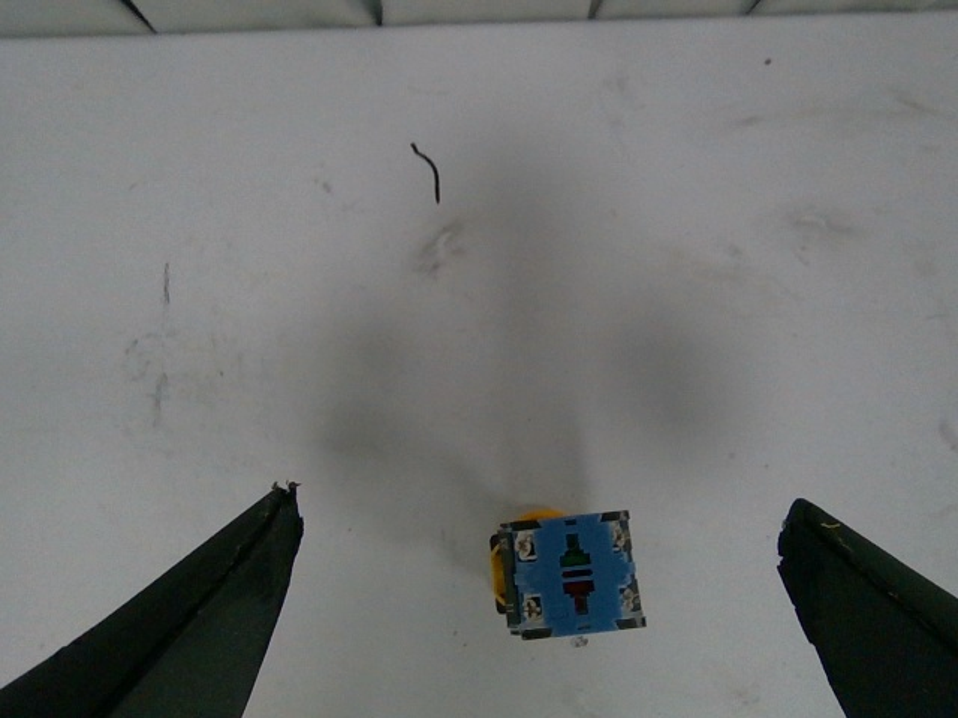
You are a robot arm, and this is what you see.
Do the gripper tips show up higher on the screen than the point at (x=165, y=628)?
yes

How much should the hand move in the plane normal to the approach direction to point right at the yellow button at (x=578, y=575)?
right 17 millimeters, then down 56 millimeters

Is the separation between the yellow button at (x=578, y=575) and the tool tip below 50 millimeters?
no

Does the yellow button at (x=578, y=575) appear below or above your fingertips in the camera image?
below

